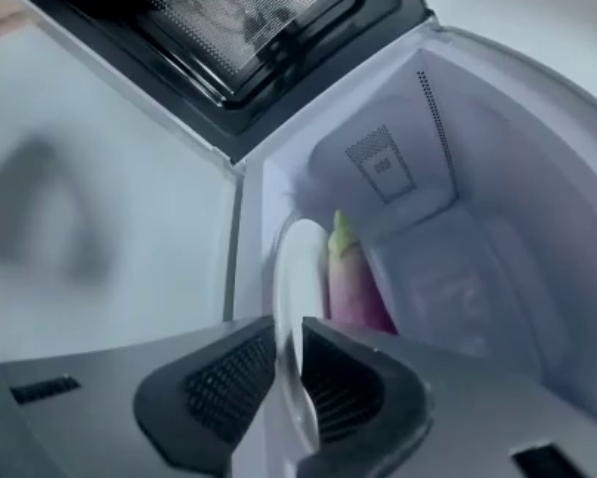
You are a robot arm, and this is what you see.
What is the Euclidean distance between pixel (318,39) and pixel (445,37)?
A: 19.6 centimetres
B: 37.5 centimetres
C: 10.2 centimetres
C
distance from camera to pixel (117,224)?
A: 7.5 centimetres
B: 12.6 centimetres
B
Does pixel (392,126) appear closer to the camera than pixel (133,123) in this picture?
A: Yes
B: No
B
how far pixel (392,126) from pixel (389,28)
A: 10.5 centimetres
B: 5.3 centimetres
A
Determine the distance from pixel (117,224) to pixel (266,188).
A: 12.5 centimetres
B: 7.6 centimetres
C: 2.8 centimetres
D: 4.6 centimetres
A
